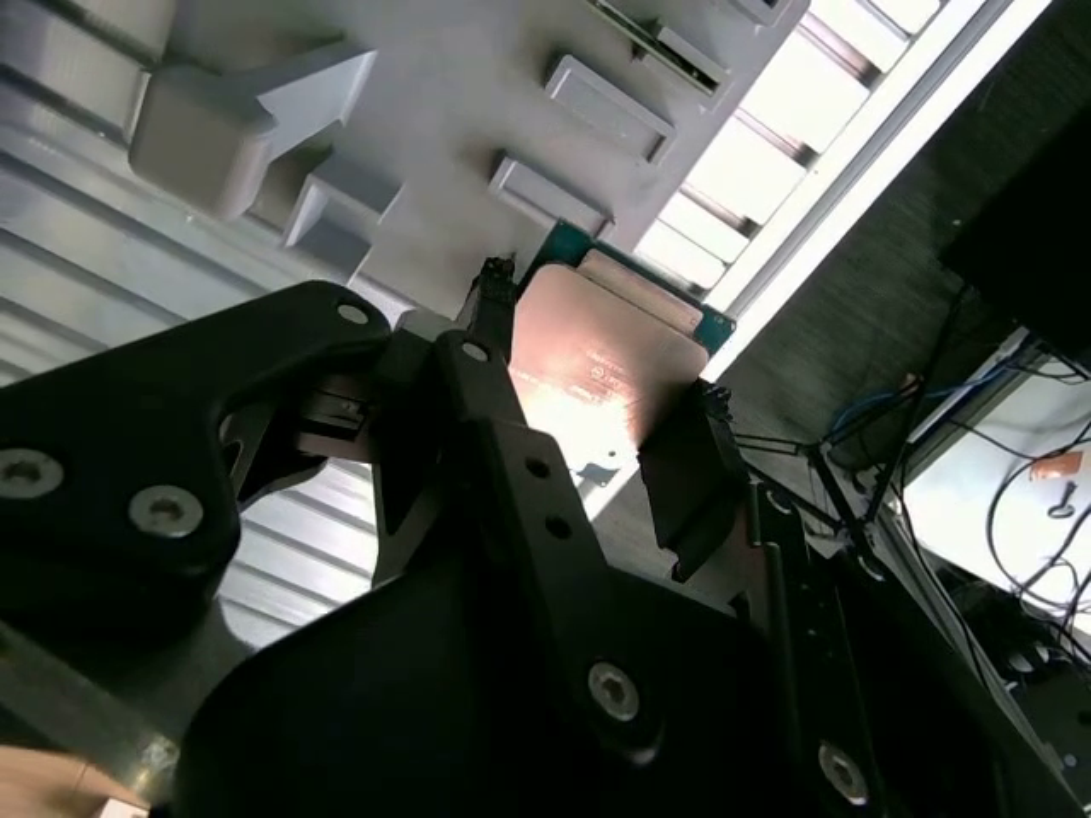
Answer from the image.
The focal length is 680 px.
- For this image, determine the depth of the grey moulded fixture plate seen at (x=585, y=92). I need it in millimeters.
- 278 millimeters
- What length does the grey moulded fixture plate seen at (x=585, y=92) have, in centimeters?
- 5.6 centimeters
